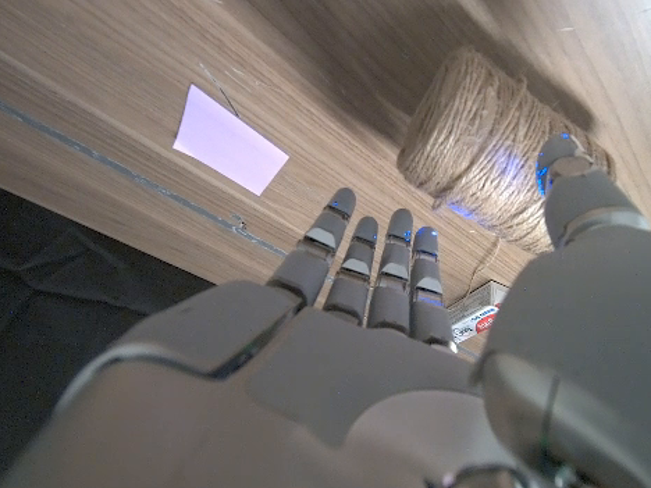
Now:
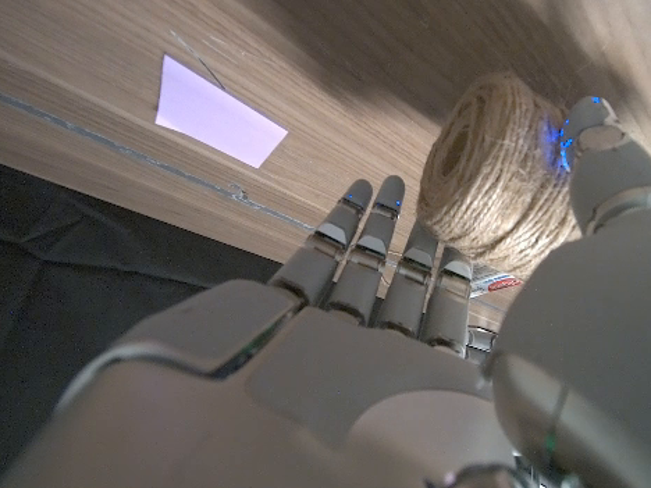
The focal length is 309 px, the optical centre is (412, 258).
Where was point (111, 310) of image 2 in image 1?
[92, 345]
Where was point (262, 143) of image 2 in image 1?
[264, 168]
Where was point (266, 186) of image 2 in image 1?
[265, 217]
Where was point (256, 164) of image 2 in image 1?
[258, 192]
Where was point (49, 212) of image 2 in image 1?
[54, 243]
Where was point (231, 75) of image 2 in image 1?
[245, 103]
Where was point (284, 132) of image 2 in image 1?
[285, 157]
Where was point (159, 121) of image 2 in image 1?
[175, 147]
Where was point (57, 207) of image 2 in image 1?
[63, 240]
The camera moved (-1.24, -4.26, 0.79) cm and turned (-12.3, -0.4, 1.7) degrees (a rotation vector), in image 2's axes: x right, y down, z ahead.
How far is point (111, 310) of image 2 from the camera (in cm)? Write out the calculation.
In image 1: (92, 345)
Lens distortion: small, but non-square pixels can throw off triangulation
Depth by eye ≈ 48.3 cm
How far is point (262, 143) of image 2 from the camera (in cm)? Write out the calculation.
In image 1: (264, 168)
Lens distortion: small, but non-square pixels can throw off triangulation
Depth by eye ≈ 25.2 cm
